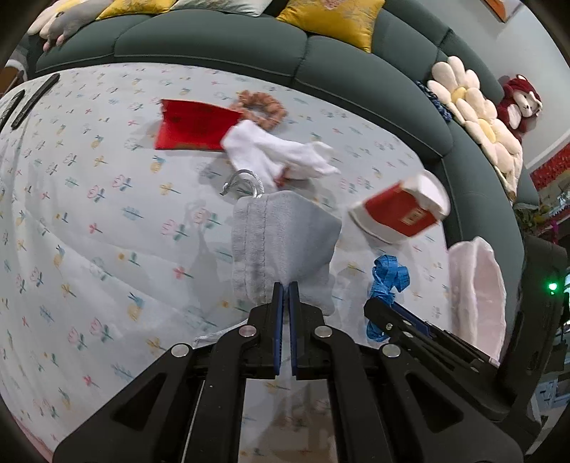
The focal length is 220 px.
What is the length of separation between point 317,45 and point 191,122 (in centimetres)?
72.6

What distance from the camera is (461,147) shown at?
666 millimetres

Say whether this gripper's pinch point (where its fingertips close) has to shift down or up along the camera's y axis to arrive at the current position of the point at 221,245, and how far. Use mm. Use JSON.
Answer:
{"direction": "up", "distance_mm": 22}

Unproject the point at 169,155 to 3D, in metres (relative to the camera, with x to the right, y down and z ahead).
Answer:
(-0.118, -0.077, 0.191)

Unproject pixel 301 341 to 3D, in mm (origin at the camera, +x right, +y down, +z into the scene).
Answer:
(6, 41, 74)

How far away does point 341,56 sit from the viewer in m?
0.579

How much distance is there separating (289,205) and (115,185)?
0.172m

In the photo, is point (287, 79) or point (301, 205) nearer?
point (301, 205)

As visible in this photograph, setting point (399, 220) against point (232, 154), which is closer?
point (232, 154)

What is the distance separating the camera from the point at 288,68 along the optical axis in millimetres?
544

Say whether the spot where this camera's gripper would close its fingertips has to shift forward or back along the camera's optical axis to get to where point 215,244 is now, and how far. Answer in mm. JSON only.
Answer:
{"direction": "forward", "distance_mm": 44}

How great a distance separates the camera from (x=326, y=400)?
14.8 cm

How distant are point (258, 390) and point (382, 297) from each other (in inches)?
5.08

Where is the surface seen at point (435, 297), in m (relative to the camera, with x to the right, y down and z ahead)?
(0.197, 0.087, 0.231)

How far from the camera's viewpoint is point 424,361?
0.076 m

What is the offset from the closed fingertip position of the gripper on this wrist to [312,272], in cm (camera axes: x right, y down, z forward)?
(1.6, -0.9, 0.1)

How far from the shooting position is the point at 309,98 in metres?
0.303

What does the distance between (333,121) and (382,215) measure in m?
0.175

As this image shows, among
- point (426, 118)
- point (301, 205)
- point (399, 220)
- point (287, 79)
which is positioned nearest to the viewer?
point (301, 205)

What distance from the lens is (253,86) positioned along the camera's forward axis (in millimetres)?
275

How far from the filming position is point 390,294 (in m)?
0.172

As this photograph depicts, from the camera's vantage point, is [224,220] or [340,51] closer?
[224,220]

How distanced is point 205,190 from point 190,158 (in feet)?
0.138

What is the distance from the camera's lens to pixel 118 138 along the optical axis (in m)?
0.177

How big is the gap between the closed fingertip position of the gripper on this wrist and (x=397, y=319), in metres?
0.085

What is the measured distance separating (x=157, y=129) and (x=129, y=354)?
0.226m

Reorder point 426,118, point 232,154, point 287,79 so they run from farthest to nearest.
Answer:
1. point 426,118
2. point 287,79
3. point 232,154
